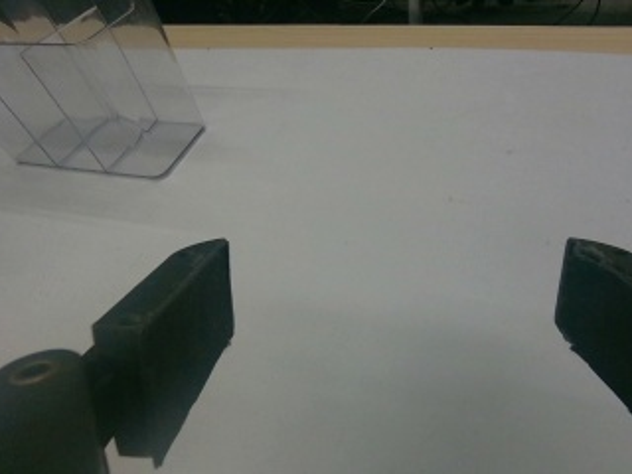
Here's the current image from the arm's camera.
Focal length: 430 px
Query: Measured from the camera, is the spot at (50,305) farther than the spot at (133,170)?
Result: No.
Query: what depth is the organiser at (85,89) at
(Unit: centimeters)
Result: ~23.9 centimeters.
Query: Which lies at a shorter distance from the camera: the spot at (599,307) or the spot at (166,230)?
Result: The spot at (599,307).
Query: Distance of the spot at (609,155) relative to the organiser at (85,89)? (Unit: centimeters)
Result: ~28.7 centimeters.
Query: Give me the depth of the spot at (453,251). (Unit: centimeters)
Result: ~20.1 centimeters.
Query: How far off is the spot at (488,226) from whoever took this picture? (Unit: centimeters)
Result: ~20.7 centimeters.
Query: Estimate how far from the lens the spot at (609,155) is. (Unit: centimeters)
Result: ~22.4 centimeters.
